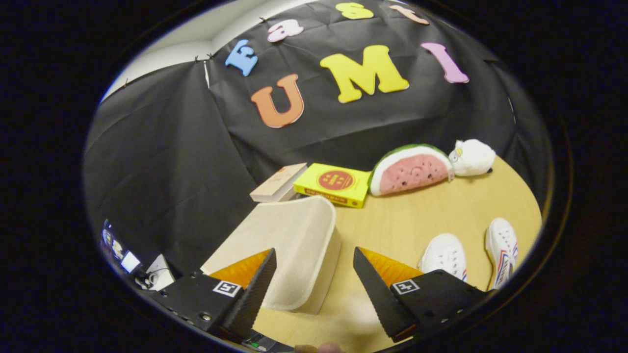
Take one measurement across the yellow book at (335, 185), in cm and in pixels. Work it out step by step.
True size ≈ 26.8 cm
Edges: (297, 179), (367, 190)
Size in pixels = √((367 - 297)² + (190 - 179)²) = 71 px
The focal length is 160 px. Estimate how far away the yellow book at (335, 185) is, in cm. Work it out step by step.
Depth = focal length · true size / size in pixels = 160 · 26.8 / 71 = 60.4 cm
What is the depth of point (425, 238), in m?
0.285
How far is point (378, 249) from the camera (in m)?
0.321
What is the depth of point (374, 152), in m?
0.732
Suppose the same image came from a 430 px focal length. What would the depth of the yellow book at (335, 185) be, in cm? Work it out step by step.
Depth = focal length · true size / size in pixels = 430 · 26.8 / 71 = 162.3 cm
